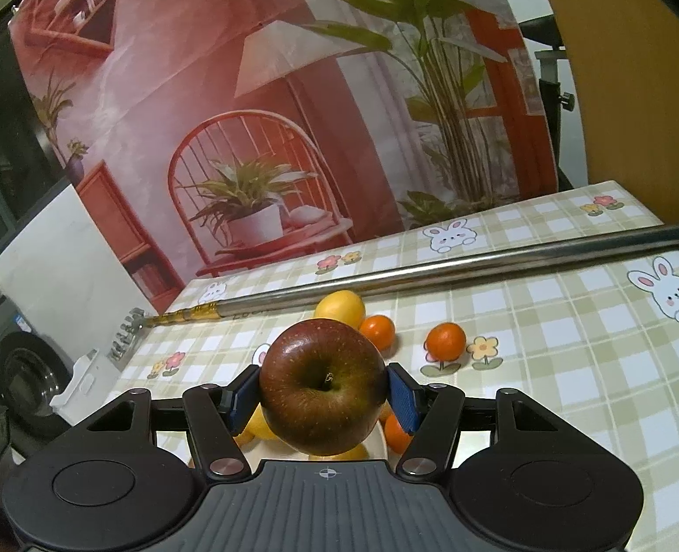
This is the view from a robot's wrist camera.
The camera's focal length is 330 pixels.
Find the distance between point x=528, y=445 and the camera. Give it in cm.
5.7 cm.
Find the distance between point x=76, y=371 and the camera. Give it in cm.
100.4 cm.
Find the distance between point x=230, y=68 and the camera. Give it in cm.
55.8 cm.
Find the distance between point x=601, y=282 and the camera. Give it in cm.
26.6 cm.
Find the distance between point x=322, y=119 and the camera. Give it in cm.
61.8 cm.
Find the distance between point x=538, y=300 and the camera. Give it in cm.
29.1 cm.
